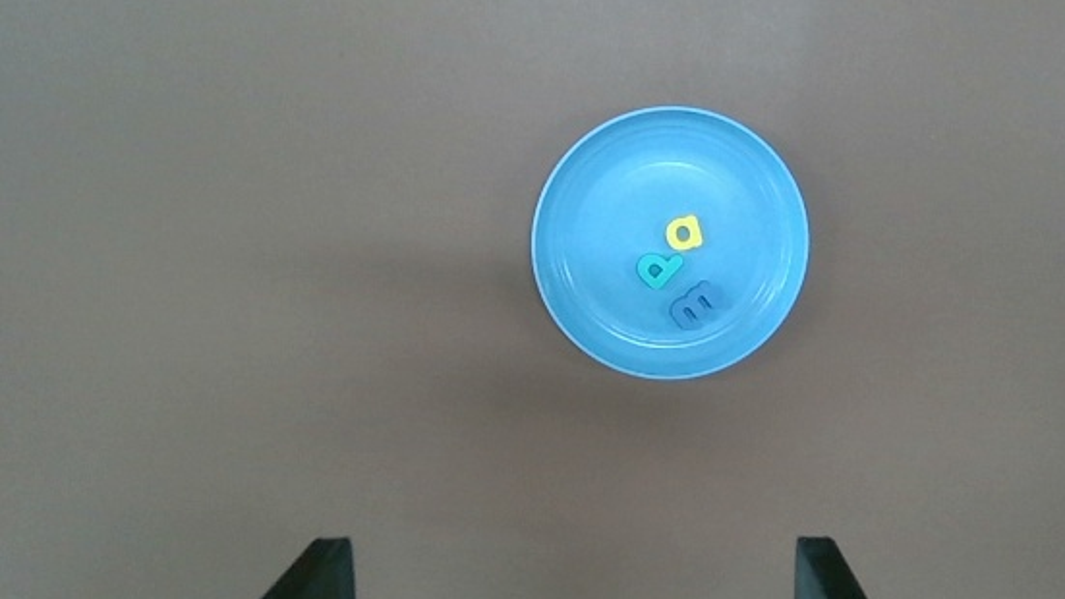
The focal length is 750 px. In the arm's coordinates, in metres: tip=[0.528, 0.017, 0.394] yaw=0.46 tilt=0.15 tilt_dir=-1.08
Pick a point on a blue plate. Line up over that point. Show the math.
Blue plate: at (671, 219)
Where the gripper would land: (607, 230)
Offset right in the image ≈ 0.047 m
Offset up in the image ≈ 0.007 m
Image right, in the arm's axes = (cos(yaw), sin(yaw)) = (cos(0.46), sin(0.46)) = (0.896, 0.444)
Image up, in the arm's axes = (-sin(yaw), cos(yaw)) = (-0.444, 0.896)
Move = offset right × image right + offset up × image up = 0.047 × (0.896, 0.444) + 0.007 × (-0.444, 0.896) = (0.039, 0.027) m
New position = tip + move = (0.528, 0.017) + (0.039, 0.027) = (0.567, 0.044) m
Length of the move = √(0.039² + 0.027²) = 0.047 m
Lined up already (within 0.02 m)? 0.047 ≥ 0.02, so no
